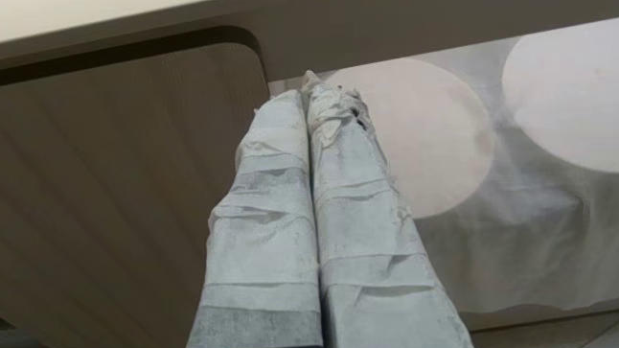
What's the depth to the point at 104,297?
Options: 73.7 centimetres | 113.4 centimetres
73.7 centimetres

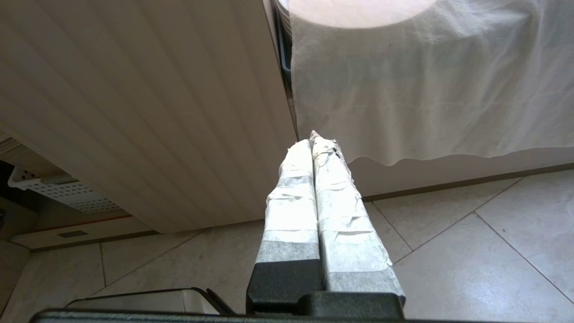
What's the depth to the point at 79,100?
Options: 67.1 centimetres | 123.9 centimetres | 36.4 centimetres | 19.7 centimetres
36.4 centimetres

